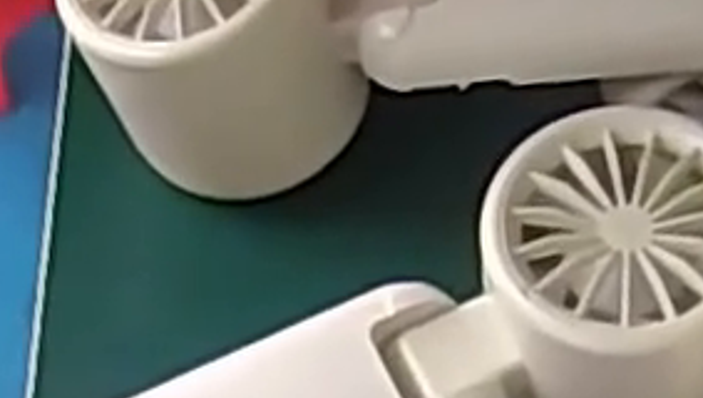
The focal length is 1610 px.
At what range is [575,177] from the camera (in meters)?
0.308

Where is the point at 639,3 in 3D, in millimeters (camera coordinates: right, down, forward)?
(57, -39, 322)

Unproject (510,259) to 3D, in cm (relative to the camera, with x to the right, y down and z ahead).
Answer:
(2.9, 1.1, 29.8)

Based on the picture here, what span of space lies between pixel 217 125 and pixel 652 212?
97mm

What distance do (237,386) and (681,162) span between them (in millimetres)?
94

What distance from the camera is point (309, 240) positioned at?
0.368m

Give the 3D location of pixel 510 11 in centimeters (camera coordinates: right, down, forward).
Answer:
(3.2, -3.8, 32.6)

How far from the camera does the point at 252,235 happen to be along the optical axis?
368 mm

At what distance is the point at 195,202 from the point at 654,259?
0.114 metres

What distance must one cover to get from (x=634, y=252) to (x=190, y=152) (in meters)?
0.105

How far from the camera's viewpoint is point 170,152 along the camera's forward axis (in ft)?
1.162

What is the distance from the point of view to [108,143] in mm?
359

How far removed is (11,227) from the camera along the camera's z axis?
1.284 metres

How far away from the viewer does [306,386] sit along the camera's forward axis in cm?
30.4

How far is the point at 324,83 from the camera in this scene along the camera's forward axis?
1.133 feet

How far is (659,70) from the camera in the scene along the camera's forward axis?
32.5cm

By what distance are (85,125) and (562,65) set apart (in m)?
0.106
